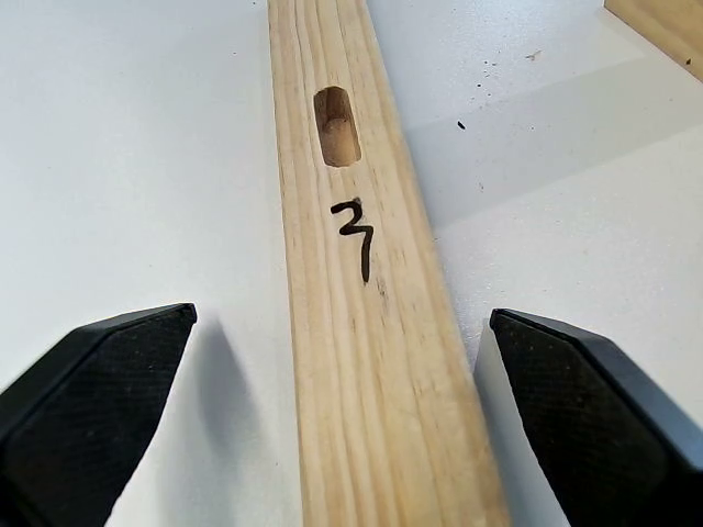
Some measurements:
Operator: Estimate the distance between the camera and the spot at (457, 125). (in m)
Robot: approx. 0.129 m
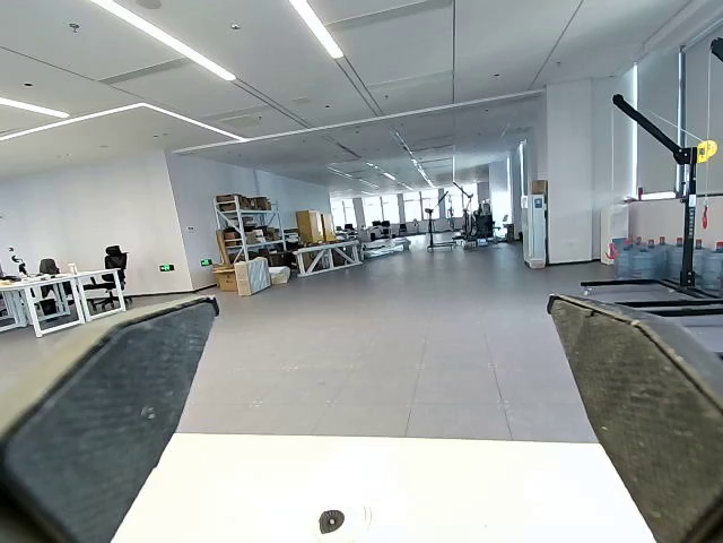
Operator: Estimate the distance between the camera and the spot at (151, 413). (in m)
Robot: approx. 0.070 m
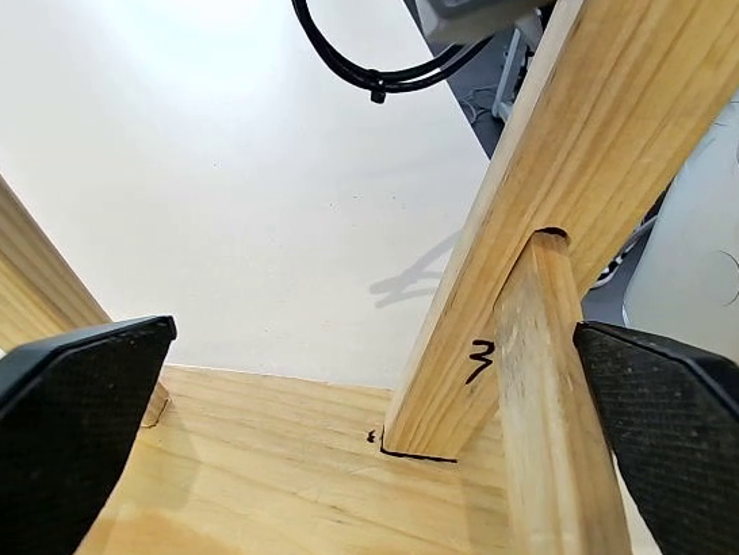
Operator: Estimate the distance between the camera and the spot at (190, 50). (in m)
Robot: approx. 0.397 m
